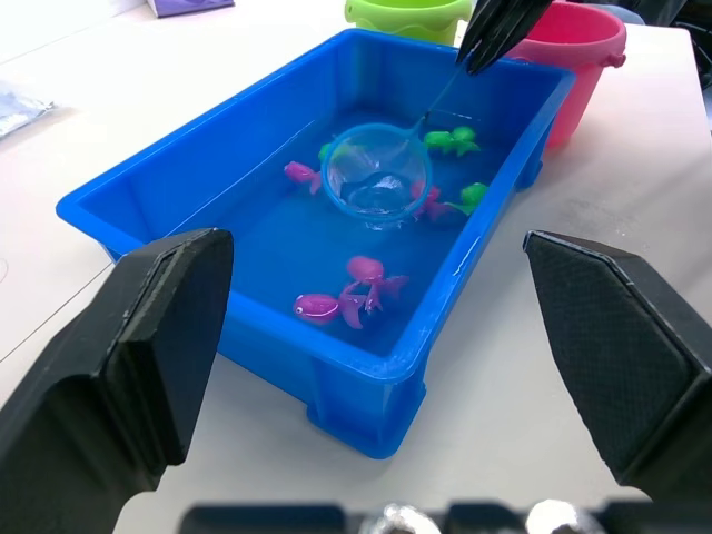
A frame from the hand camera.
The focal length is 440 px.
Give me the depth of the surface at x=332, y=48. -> 36.0 cm.
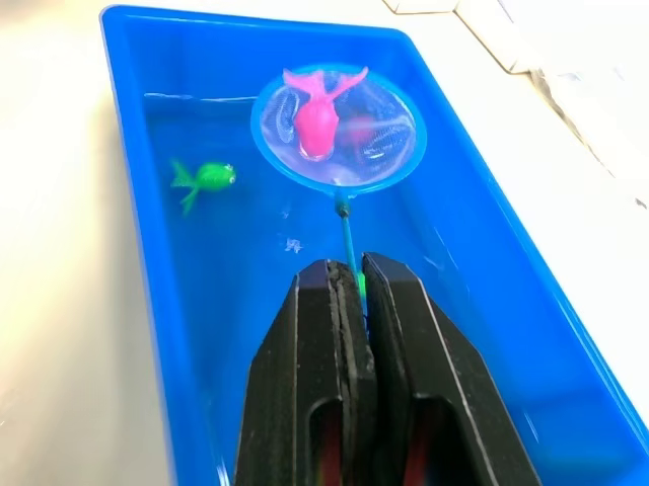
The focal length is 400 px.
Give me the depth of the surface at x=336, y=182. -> 16.3 cm.
